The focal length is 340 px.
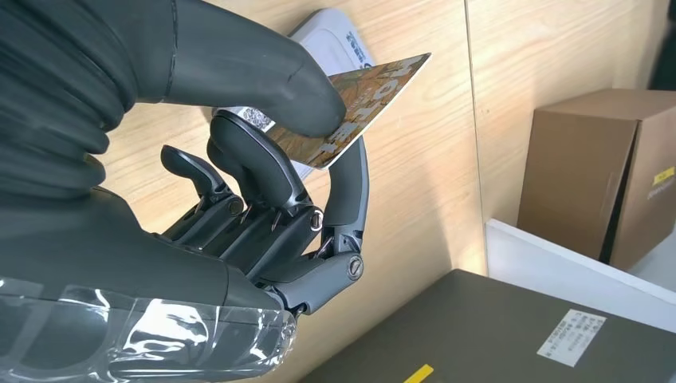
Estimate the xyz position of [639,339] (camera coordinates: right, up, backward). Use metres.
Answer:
(0.243, -0.115, -0.273)

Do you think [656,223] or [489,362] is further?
[656,223]

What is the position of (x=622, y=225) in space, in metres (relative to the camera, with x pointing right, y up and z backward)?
(0.365, -0.038, -0.435)

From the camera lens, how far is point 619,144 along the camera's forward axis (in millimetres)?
406

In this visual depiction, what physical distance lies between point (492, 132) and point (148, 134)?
0.397 metres

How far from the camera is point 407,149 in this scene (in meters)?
0.372

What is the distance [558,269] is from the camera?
1.413ft

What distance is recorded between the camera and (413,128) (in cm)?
36.9

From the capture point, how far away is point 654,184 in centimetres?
45.7

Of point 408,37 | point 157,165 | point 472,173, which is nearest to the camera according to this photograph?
point 157,165

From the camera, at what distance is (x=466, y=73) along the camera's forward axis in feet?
1.285

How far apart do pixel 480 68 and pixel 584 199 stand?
9.12 inches

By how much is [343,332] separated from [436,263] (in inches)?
6.13

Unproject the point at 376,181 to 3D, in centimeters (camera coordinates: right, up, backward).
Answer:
(4.1, 1.5, -36.0)

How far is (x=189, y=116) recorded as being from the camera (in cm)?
25.1

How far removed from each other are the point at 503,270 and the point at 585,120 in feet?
0.770

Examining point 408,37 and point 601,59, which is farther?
point 601,59

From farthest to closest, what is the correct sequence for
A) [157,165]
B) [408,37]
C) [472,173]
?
[472,173]
[408,37]
[157,165]

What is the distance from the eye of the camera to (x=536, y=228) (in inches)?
20.91

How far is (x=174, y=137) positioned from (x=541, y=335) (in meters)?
0.356

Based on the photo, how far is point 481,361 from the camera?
30.9 cm

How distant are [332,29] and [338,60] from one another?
0.072 feet

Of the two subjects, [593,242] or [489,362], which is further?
[593,242]
